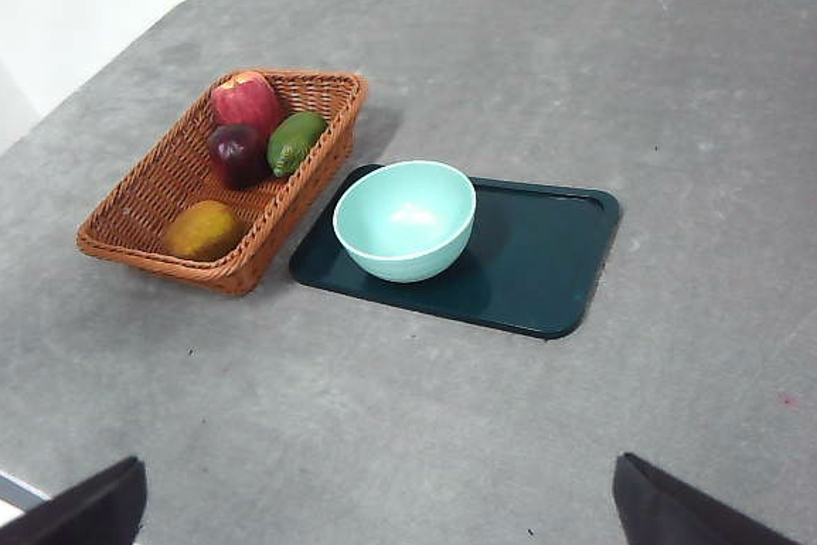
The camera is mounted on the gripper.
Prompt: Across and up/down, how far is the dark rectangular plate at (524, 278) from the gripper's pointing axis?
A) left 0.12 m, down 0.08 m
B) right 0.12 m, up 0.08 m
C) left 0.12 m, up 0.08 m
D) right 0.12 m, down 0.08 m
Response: D) right 0.12 m, down 0.08 m

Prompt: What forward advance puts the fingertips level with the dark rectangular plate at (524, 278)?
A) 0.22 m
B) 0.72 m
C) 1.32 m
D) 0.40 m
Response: D) 0.40 m

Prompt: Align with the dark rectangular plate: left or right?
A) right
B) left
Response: A) right

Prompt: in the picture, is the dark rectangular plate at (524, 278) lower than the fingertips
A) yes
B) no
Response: B) no

